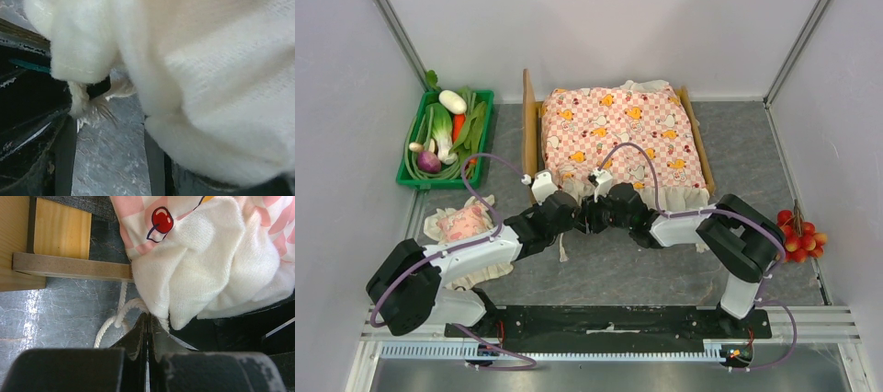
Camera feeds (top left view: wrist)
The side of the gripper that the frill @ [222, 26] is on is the right.
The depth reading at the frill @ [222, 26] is 2.3 in.
